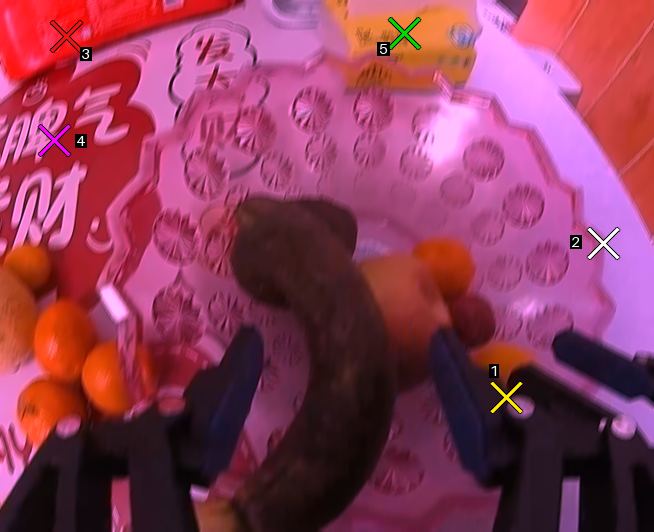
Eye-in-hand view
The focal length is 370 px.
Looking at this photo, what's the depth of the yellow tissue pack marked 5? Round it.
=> 27 cm
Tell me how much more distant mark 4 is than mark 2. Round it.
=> 6 cm
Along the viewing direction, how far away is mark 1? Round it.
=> 8 cm
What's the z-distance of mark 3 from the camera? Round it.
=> 25 cm
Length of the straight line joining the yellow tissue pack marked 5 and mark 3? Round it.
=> 34 cm
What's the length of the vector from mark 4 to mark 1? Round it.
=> 36 cm
